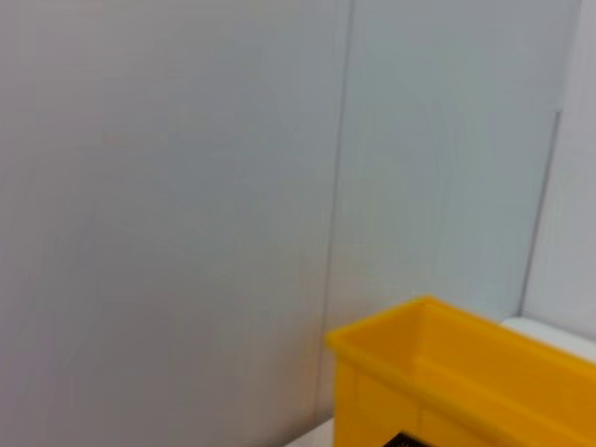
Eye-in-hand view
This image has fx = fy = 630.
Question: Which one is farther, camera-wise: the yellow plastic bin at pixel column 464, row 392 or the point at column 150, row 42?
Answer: the yellow plastic bin at pixel column 464, row 392

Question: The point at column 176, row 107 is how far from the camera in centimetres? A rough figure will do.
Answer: 41 cm

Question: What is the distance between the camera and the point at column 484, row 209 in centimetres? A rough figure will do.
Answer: 74 cm

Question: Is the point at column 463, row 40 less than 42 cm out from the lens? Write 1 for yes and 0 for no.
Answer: 0

